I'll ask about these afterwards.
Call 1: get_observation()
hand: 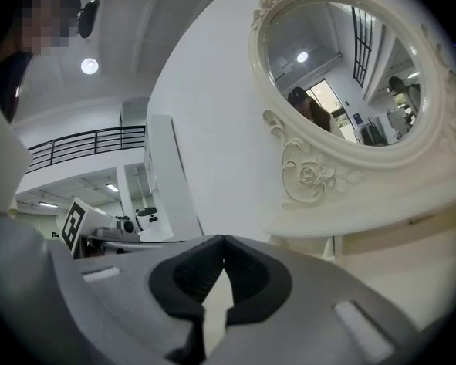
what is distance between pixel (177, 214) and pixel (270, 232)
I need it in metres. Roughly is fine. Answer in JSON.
{"answer_m": 0.83}
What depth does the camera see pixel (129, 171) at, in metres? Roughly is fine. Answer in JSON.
{"answer_m": 2.83}
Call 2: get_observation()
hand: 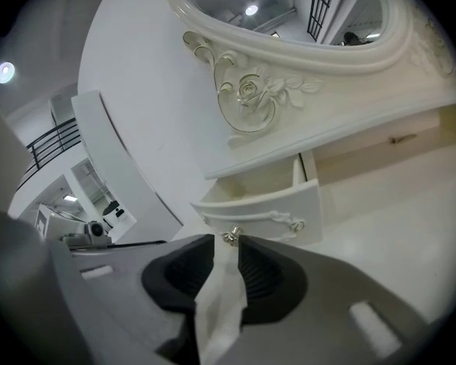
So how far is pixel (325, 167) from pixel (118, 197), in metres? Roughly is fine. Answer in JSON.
{"answer_m": 1.05}
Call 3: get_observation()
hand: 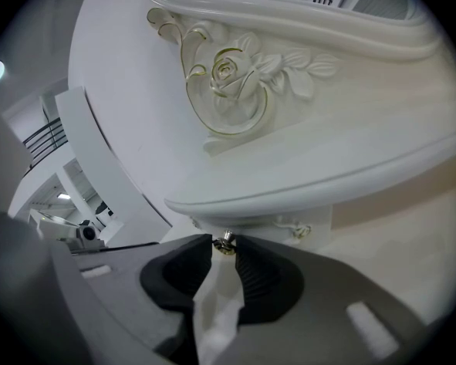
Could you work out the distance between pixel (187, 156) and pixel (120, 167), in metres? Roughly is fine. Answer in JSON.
{"answer_m": 0.73}
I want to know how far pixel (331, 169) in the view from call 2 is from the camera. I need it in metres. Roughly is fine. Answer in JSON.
{"answer_m": 0.18}
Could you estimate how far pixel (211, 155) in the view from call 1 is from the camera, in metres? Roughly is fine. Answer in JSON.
{"answer_m": 0.67}
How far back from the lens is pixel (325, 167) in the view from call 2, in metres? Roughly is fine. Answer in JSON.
{"answer_m": 0.19}
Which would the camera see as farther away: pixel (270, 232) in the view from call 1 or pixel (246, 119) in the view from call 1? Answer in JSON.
{"answer": "pixel (246, 119) in the view from call 1"}
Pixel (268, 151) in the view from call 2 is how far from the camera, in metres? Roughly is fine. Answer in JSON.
{"answer_m": 0.13}
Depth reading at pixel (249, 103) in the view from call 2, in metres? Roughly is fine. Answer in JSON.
{"answer_m": 0.20}
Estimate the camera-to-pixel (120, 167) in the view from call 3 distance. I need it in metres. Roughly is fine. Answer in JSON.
{"answer_m": 0.64}
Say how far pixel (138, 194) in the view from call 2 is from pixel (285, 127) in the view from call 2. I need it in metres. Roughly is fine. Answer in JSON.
{"answer_m": 0.96}
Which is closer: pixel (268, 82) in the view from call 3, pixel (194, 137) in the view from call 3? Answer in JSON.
{"answer": "pixel (268, 82) in the view from call 3"}
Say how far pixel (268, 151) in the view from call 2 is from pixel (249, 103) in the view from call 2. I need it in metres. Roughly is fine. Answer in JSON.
{"answer_m": 0.14}
